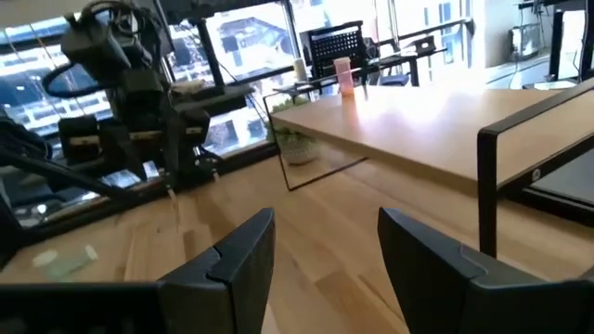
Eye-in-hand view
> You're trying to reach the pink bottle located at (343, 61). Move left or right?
Confirmed: right.
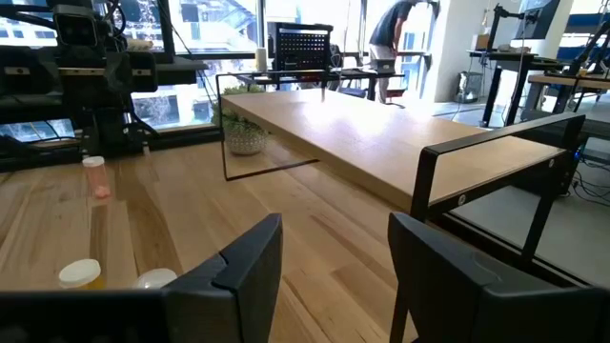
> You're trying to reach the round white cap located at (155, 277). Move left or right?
Confirmed: left.
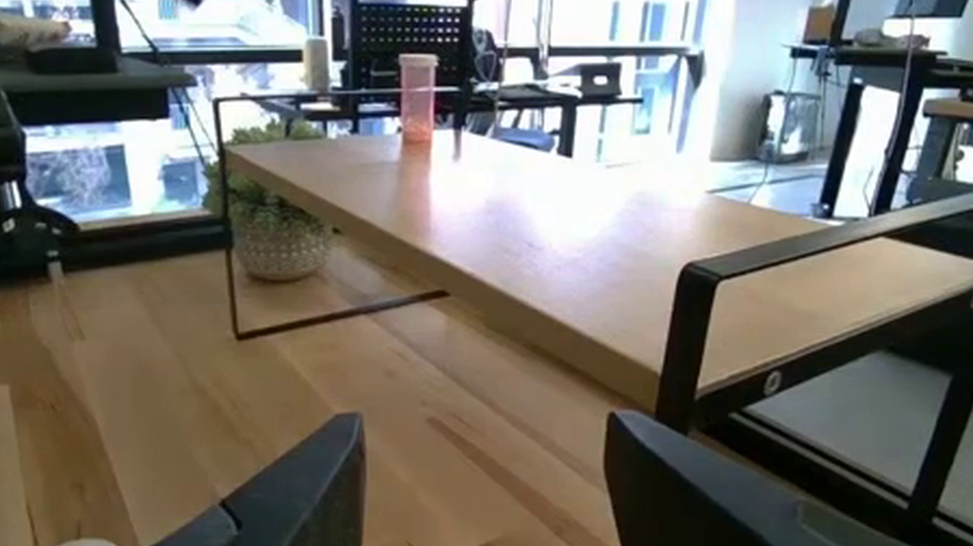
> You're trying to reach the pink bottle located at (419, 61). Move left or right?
Confirmed: left.
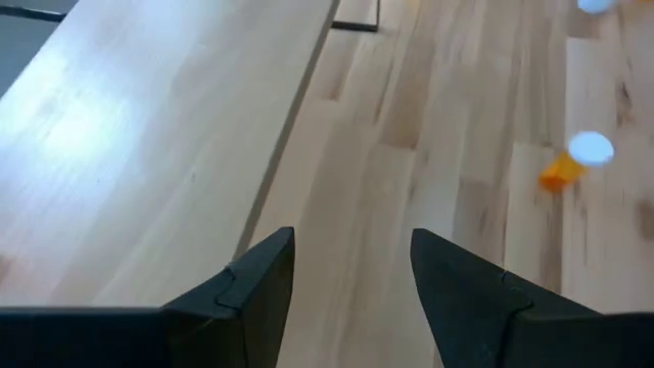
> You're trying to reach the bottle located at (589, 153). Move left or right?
Confirmed: right.
